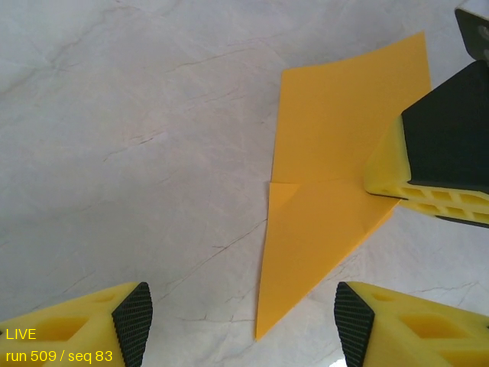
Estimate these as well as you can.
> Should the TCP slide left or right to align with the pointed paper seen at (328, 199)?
right
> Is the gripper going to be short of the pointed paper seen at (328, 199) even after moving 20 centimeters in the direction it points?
no
